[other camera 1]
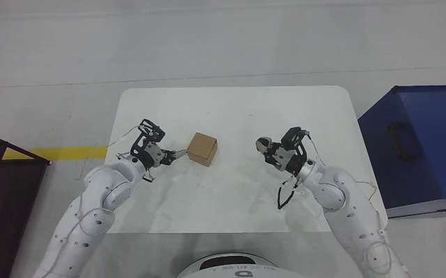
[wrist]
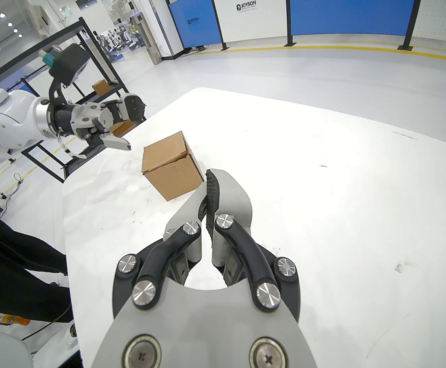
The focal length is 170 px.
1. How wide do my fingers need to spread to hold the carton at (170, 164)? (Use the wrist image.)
Around 8.5 centimetres
